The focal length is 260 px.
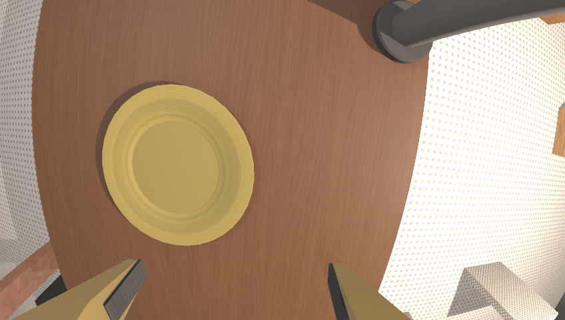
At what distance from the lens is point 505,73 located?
116.1cm

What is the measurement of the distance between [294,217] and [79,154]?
0.36 metres

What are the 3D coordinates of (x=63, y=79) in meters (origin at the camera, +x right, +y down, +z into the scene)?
(-0.352, -0.130, 0.305)

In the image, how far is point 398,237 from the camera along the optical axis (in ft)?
4.51

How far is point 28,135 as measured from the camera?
1152mm

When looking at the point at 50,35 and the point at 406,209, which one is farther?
the point at 406,209

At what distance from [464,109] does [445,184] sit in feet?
1.46

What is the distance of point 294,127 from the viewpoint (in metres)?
0.34

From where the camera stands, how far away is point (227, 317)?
1.351 feet

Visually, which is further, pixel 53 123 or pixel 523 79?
pixel 523 79

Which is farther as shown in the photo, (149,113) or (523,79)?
(523,79)

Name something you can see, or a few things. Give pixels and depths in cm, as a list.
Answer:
- plate [178,165]: 34.0 cm

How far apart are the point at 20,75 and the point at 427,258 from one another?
9.658ft

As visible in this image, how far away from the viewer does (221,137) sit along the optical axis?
1.071ft

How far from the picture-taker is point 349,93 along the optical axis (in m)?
0.33

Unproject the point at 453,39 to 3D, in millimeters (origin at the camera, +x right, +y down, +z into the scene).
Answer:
(934, -657, 1118)

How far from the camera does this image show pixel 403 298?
58.98 inches

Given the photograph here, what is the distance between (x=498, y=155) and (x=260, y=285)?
168.5 cm
